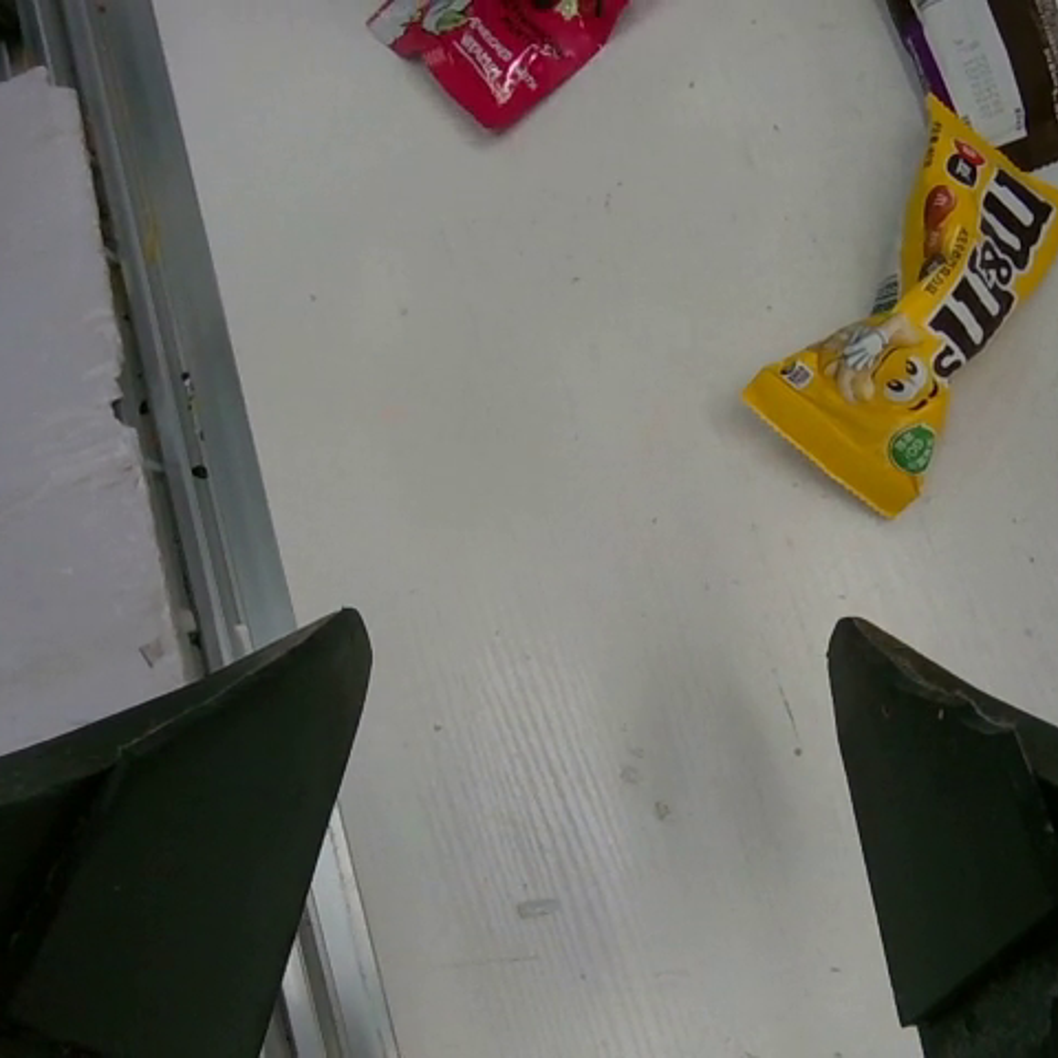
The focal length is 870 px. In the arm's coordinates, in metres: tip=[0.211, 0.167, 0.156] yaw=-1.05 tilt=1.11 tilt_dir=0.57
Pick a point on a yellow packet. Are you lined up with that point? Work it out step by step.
Yellow packet: at (860, 397)
Where the gripper would land if lowered vertically: (660, 683)
Offset right in the image ≈ 0.065 m
Offset up in the image ≈ 0.085 m
Image right, in the arm's axes = (cos(yaw), sin(yaw)) = (cos(-1.05), sin(-1.05)) = (0.498, -0.867)
Image up, in the arm's axes = (-sin(yaw), cos(yaw)) = (0.867, 0.498)
Move = offset right × image right + offset up × image up = 0.065 × (0.498, -0.867) + 0.085 × (0.867, 0.498) = (0.106, -0.014) m
Goal = tip + move = (0.211, 0.167) + (0.106, -0.014) = (0.317, 0.153) m
Length of the move = √(0.106² + (-0.014)²) = 0.107 m
Lined up (within 0.02 m)? 0.107 ≥ 0.02, so no
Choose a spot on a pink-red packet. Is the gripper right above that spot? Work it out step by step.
Pink-red packet: at (497, 54)
Where the gripper would land if lowered vertically: (660, 683)
Offset right in the image ≈ -0.062 m
Offset up in the image ≈ 0.237 m
Image right, in the arm's axes = (cos(yaw), sin(yaw)) = (cos(-1.05), sin(-1.05)) = (0.498, -0.867)
Image up, in the arm's axes = (-sin(yaw), cos(yaw)) = (0.867, 0.498)
Move = offset right × image right + offset up × image up = -0.062 × (0.498, -0.867) + 0.237 × (0.867, 0.498) = (0.175, 0.172) m
Goal = tip + move = (0.211, 0.167) + (0.175, 0.172) = (0.386, 0.339) m
Length of the move = √(0.175² + 0.172²) = 0.245 m
Lined up (within 0.02 m)? 0.245 ≥ 0.02, so no
